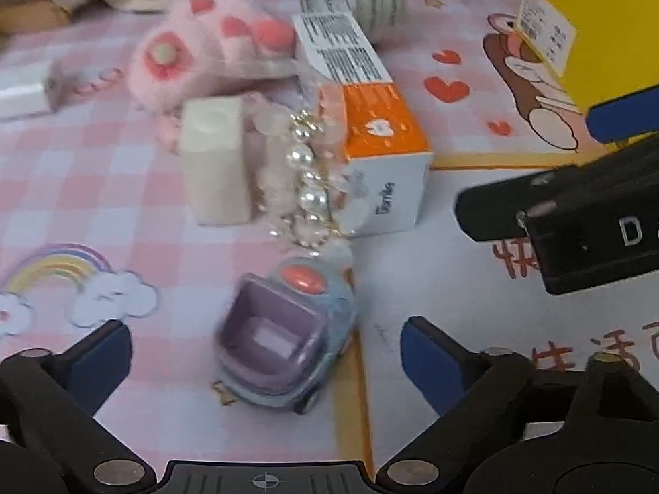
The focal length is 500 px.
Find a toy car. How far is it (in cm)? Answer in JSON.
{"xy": [286, 327], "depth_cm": 17.4}
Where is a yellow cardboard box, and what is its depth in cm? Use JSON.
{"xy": [619, 15], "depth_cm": 25.4}
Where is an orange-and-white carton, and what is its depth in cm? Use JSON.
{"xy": [387, 149], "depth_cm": 21.5}
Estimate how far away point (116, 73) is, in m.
0.367
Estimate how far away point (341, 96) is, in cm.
23.7
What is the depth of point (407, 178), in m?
0.224
